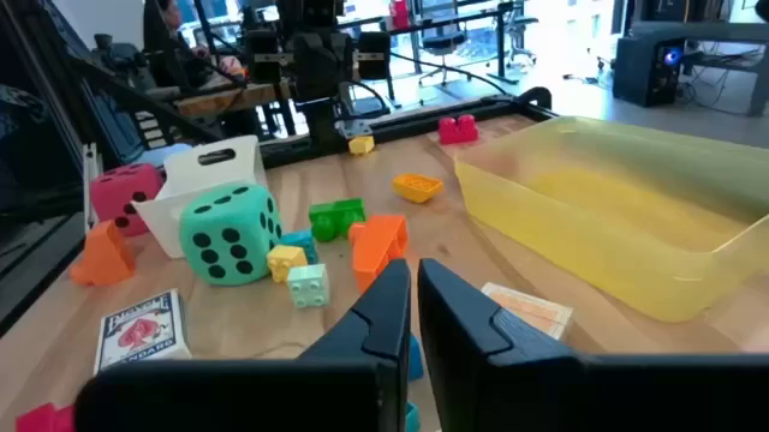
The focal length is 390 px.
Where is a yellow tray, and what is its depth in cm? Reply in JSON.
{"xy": [633, 202], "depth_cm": 41.3}
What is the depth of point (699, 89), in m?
3.128
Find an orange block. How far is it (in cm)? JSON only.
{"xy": [105, 265], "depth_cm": 43.1}
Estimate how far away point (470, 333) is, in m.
0.067
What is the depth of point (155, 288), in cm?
41.6
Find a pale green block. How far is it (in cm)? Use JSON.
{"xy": [308, 276], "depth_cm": 33.7}
